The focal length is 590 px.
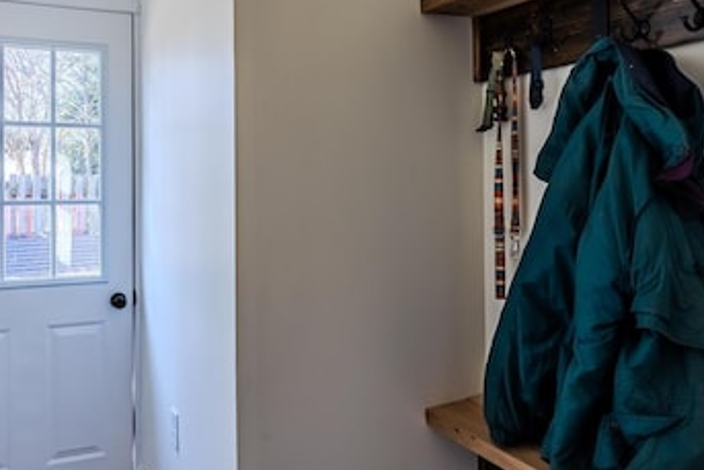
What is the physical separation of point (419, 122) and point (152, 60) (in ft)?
3.51

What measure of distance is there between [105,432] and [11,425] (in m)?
0.36

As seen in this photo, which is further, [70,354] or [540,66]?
[70,354]

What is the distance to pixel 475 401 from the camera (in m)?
1.71

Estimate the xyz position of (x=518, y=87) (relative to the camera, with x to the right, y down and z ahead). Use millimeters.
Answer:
(415, -387, 1587)

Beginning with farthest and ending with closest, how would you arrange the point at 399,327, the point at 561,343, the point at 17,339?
the point at 17,339, the point at 399,327, the point at 561,343

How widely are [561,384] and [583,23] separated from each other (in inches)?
31.2

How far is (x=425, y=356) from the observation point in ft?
5.41

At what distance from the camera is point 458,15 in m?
1.60

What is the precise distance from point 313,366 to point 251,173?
1.61ft

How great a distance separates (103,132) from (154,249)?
56 centimetres

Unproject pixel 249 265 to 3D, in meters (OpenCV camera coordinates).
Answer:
(-0.25, 0.07, 1.37)

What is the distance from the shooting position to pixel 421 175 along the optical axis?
1.61m

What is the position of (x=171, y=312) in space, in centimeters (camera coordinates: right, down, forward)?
(-60, 25, 192)

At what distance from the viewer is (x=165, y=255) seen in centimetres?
196

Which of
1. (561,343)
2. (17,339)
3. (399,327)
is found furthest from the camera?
(17,339)

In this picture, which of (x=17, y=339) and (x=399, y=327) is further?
(x=17, y=339)

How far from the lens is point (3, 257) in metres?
2.08

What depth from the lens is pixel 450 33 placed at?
5.31 feet

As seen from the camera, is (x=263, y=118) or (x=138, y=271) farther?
(x=138, y=271)

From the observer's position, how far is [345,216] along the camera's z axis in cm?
149

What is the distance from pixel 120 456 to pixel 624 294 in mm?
2034

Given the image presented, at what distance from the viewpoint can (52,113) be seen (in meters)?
2.13
